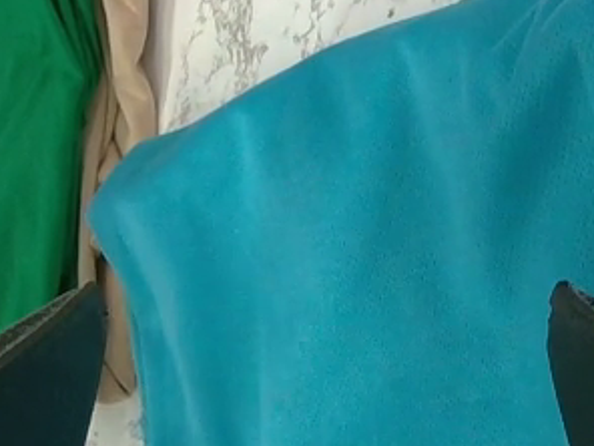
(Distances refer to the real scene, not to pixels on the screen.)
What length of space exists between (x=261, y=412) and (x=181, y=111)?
0.150 m

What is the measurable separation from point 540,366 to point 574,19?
3.26 inches

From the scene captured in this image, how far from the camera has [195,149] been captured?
0.838 feet

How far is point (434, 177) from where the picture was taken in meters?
0.206

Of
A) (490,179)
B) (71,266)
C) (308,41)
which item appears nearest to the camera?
(490,179)

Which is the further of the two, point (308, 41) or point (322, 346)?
point (308, 41)

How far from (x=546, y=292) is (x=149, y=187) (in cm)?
13.8

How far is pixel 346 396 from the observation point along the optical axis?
22.6cm

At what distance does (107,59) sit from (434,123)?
20.6cm

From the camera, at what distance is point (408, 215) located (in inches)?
8.36

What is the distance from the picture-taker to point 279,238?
24.0 cm

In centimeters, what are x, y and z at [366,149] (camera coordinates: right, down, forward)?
(2.0, -2.1, 21.9)

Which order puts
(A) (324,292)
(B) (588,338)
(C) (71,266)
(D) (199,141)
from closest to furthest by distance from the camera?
1. (B) (588,338)
2. (A) (324,292)
3. (D) (199,141)
4. (C) (71,266)

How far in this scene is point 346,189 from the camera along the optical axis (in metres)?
0.224

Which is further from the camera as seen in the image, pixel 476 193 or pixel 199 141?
pixel 199 141

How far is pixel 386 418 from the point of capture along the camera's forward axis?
219 millimetres

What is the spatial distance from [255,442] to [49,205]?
0.504 ft

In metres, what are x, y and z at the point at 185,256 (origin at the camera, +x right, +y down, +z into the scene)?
(-0.036, 0.011, 0.262)

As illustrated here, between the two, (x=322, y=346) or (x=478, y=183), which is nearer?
(x=478, y=183)

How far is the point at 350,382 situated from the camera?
0.739ft

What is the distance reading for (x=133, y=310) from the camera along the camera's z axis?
281 millimetres

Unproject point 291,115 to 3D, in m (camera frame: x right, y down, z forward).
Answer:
(-0.001, -0.032, 0.234)

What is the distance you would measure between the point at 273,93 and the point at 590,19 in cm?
9.8
